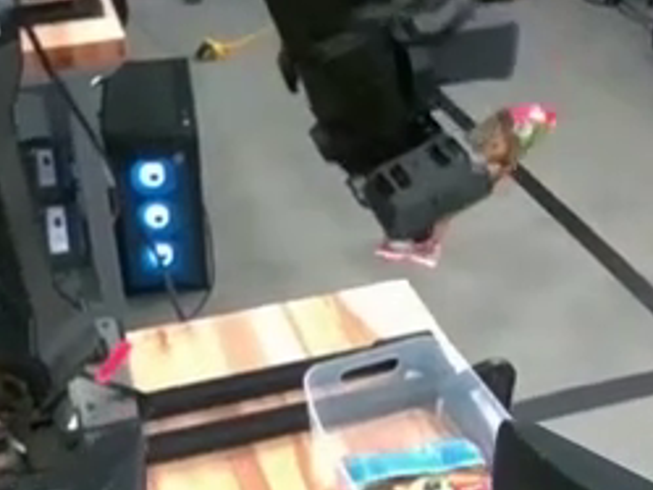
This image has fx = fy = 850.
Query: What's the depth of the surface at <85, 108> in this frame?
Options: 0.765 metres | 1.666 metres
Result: 1.666 metres
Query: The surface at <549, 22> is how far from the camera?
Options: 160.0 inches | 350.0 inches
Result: 160.0 inches
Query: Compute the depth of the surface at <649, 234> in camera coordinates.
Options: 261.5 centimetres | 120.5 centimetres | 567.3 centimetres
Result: 261.5 centimetres
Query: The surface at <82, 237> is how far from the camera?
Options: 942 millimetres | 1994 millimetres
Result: 1994 millimetres
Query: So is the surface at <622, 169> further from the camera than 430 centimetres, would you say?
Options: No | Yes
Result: No
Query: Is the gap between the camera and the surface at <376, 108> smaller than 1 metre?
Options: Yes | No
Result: Yes
